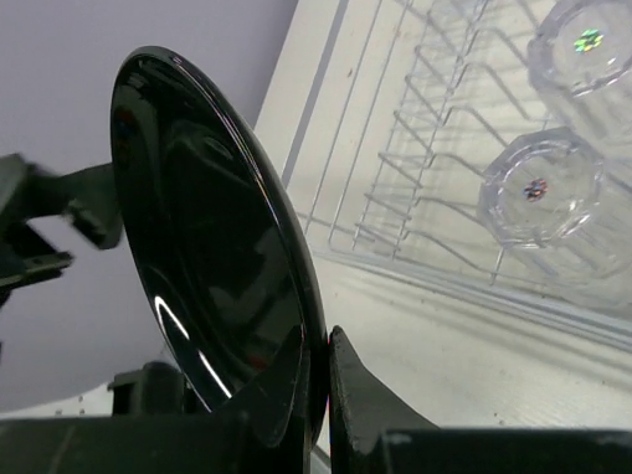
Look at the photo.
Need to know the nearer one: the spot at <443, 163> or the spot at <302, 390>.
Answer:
the spot at <302, 390>
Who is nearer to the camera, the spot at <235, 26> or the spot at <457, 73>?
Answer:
the spot at <457, 73>
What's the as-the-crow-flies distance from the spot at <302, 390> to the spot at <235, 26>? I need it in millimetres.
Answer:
828 mm
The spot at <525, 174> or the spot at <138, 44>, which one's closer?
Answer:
the spot at <525, 174>
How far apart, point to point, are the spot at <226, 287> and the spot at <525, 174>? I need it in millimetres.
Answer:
163 mm
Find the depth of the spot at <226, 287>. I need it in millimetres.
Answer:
203 mm
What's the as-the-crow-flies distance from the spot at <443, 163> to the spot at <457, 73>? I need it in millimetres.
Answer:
92 mm
